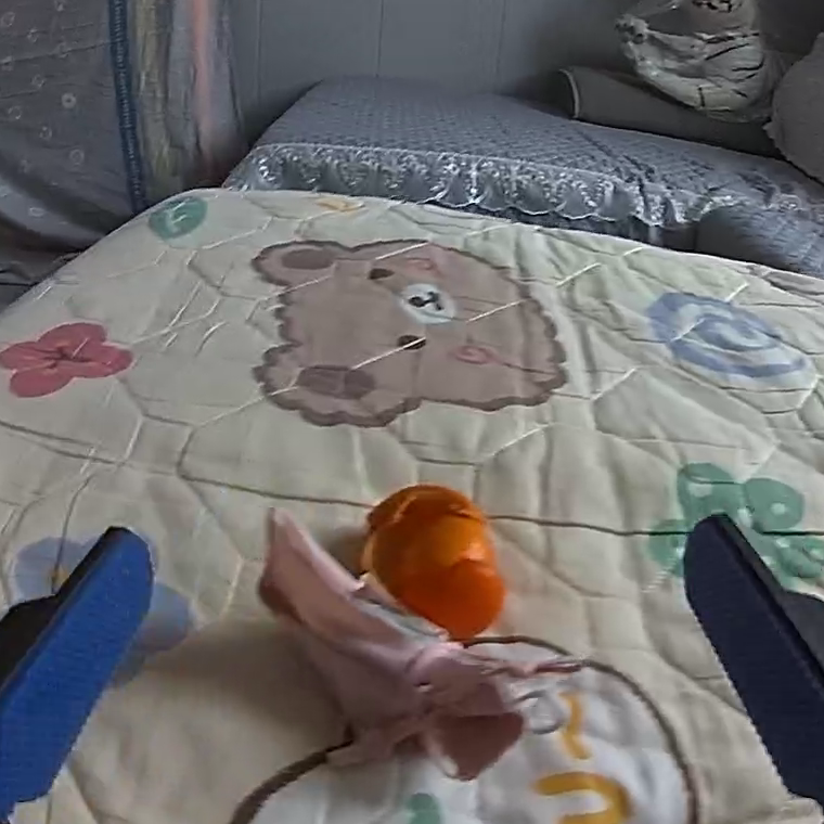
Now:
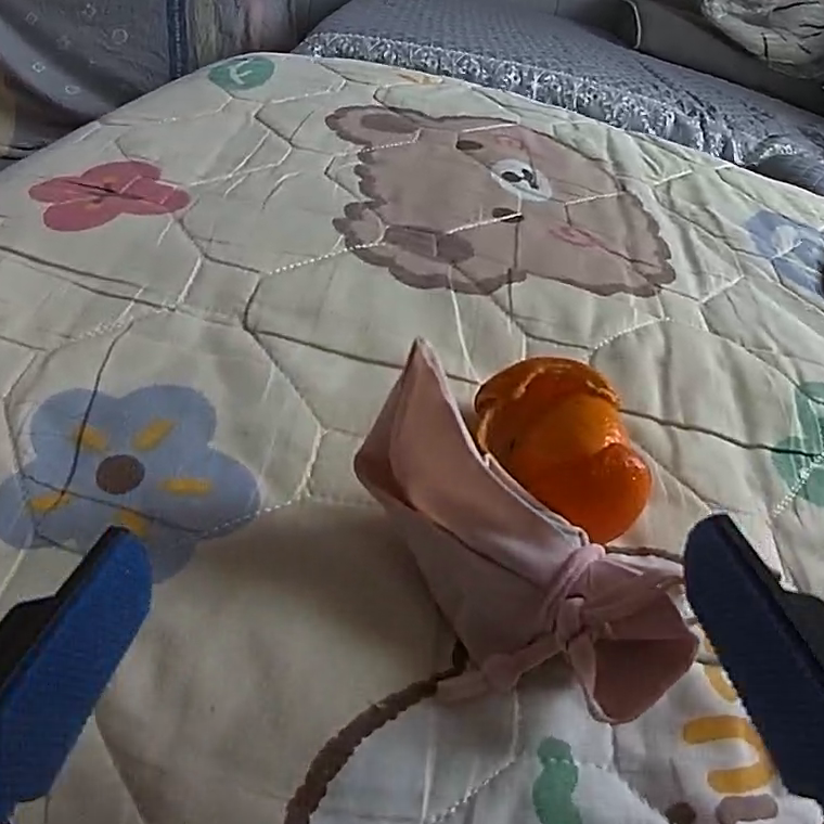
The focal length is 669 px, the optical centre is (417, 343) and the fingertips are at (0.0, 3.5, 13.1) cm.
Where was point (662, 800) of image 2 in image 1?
out of view
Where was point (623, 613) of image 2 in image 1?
[457, 696]
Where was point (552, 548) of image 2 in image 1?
[404, 648]
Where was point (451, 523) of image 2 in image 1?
[328, 633]
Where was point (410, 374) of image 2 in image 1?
[275, 533]
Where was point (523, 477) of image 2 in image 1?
[395, 588]
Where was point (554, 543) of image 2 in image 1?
[406, 645]
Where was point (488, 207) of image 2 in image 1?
[393, 336]
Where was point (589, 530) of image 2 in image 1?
[450, 628]
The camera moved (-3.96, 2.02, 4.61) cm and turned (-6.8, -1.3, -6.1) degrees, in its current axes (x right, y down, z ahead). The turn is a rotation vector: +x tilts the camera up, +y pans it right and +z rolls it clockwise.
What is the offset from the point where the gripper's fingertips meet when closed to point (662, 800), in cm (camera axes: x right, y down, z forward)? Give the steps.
Same point in image 1: out of view, so can't triangulate
Depth ≈ 12.2 cm
Right of the camera ≈ 5.8 cm
Down from the camera ≈ 10.7 cm
From the fingertips = (right, down, depth) - fingertips = (5.8, 10.7, 12.2) - (0.0, 3.5, 13.1) = (5.8, 7.2, -0.9) cm
If I closed now, would that point be between the fingertips? no
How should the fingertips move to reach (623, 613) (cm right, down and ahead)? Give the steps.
Same point in image 1: (457, 696)
Lens distortion: too large to triangulate
Depth ≈ 13.4 cm
Right of the camera ≈ 4.6 cm
Down from the camera ≈ 6.0 cm
From the fingertips = (right, down, depth) - fingertips = (4.6, 6.0, 13.4) - (0.0, 3.5, 13.1) = (4.6, 2.5, 0.3) cm
If I closed now, would that point be between the fingertips? no
